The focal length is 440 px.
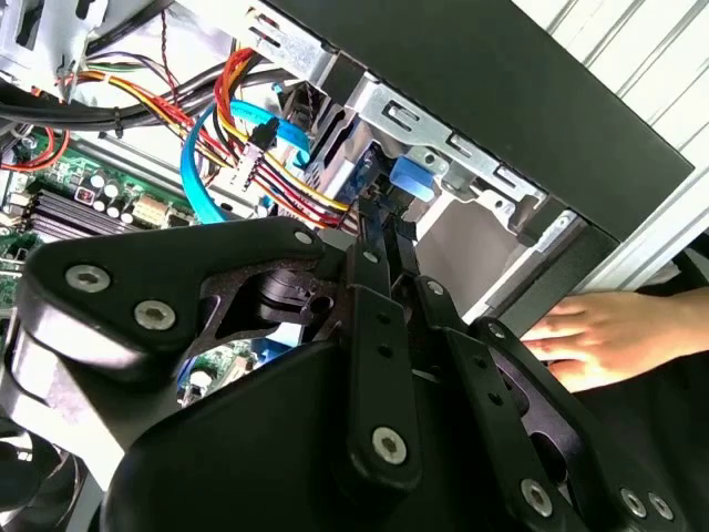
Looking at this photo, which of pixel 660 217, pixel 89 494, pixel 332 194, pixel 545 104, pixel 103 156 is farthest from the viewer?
pixel 660 217

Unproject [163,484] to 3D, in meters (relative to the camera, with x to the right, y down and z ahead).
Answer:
(-0.023, 0.027, 0.053)

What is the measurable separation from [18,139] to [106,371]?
27.0cm

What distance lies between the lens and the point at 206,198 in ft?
0.458

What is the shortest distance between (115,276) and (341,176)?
0.368 feet

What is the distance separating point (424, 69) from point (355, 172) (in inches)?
2.07

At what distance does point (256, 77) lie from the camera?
0.716 feet

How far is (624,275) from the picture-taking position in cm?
42.7

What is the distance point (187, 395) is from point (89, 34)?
0.310 m

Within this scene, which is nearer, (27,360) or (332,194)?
(27,360)

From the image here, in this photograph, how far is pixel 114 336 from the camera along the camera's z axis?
0.065m

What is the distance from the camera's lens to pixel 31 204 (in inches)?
11.20

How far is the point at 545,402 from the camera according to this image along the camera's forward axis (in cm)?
10.3

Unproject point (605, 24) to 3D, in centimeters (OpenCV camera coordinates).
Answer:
(17.2, -16.3, 29.5)

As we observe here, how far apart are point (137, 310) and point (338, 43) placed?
0.305ft

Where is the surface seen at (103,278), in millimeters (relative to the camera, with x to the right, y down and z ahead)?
(-41, 3, 72)

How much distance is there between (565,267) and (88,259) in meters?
0.168

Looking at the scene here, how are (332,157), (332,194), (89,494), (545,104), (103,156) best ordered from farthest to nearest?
(89,494), (103,156), (332,157), (332,194), (545,104)

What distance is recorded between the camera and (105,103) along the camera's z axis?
279 mm

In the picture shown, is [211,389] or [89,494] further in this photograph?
[211,389]

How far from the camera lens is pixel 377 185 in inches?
6.70

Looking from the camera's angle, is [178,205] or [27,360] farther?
[178,205]

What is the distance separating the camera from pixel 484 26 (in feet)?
0.408
